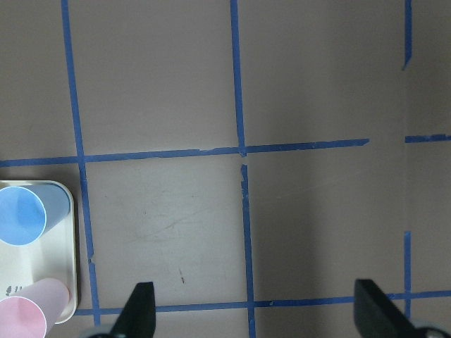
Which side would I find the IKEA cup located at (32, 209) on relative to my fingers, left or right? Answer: left
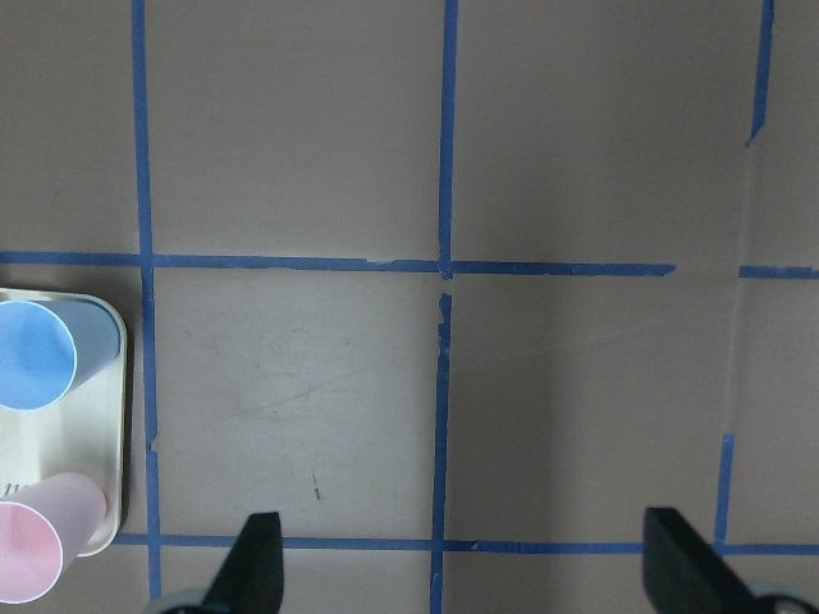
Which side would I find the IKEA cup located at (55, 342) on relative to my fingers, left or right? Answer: left
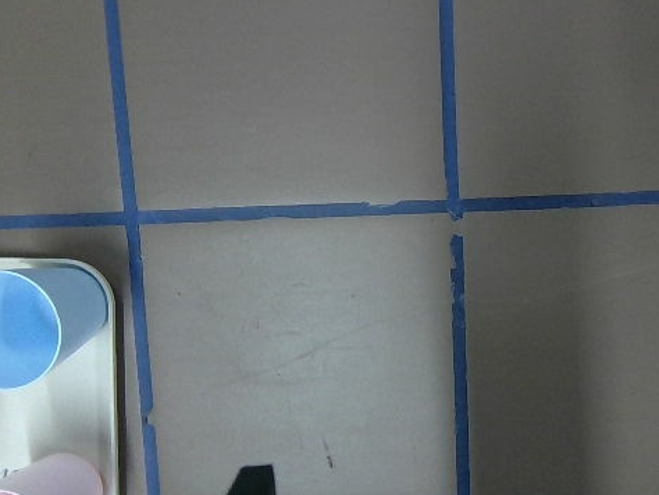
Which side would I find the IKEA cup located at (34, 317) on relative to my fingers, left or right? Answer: left
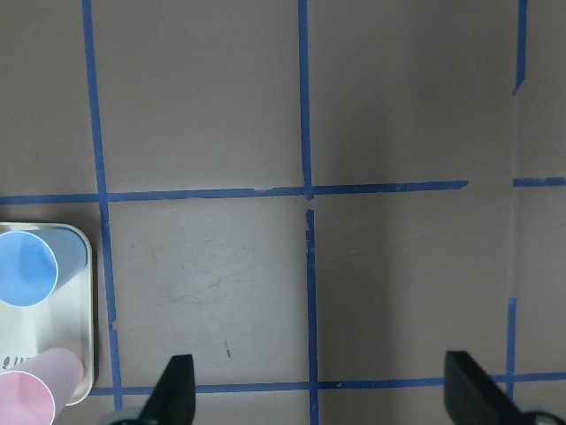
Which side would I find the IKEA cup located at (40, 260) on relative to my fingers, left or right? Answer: left
